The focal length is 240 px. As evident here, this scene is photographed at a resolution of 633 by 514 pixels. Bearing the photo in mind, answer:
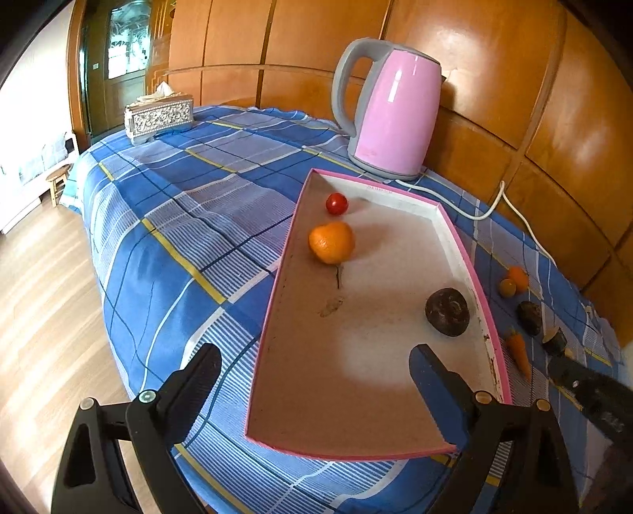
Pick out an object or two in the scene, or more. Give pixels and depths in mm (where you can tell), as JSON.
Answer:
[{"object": "tissue box", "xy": [158, 117], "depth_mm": 388}, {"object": "pink-rimmed tray", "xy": [462, 241]}, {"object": "cherry tomato", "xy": [337, 204], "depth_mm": 268}, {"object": "dark round fruit", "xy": [448, 311], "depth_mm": 181}, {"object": "blue checked tablecloth", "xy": [190, 222], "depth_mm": 234}, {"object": "tangerine", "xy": [331, 242], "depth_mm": 201}]

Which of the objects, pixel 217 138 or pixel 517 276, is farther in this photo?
pixel 217 138

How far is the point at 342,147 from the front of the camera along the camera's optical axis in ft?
1.51

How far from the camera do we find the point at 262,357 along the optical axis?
5.41 inches

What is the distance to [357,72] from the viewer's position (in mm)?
446

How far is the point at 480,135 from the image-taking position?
380 mm

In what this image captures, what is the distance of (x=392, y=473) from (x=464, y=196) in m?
0.51

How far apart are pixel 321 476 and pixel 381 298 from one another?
0.16m

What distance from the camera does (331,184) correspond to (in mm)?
307

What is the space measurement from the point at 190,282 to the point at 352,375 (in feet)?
0.49

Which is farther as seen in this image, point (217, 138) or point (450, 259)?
point (217, 138)

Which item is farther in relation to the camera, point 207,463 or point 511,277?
point 511,277

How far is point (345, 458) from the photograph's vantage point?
0.10 meters

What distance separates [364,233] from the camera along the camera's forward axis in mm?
266

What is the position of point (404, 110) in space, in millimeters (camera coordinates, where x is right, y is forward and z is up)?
(143, 303, 264)

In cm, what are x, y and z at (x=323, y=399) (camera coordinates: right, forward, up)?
(0.6, 14.4, -8.0)

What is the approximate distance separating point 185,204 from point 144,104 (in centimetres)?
39.8

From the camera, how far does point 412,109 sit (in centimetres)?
30.0
